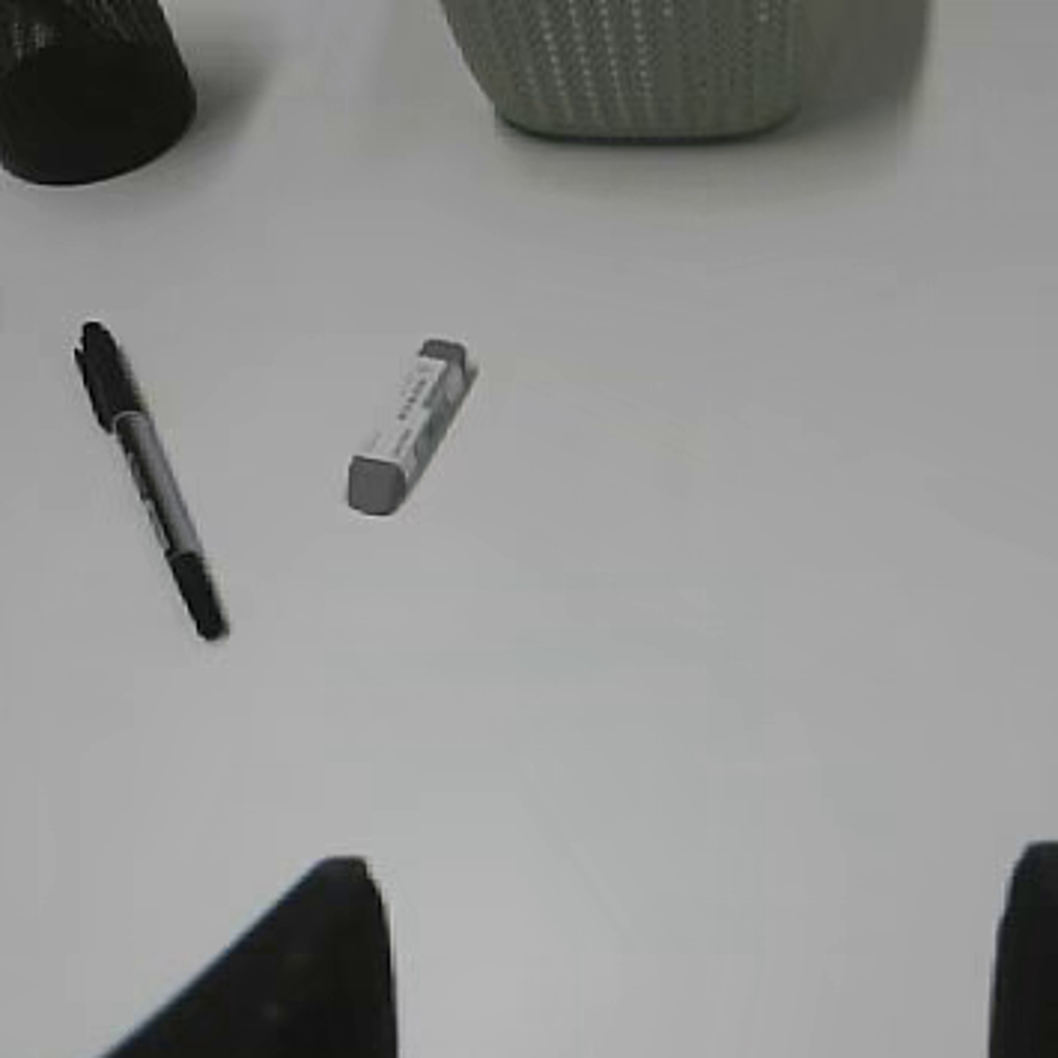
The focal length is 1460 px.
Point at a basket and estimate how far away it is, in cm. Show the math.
Pixel: (633, 61)
Opposite edges: (472, 73), (812, 73)
Span in pixels = 812 - 472 = 340 px
Physical span ≈ 11.8 cm
Depth = focal length × physical span / span in pixels = 1460 × 11.8 / 340 = 50.7 cm
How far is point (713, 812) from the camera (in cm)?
37.2
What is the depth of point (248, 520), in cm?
43.9
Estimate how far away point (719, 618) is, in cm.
40.6
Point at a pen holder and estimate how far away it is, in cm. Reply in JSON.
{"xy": [55, 73], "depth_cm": 51.0}
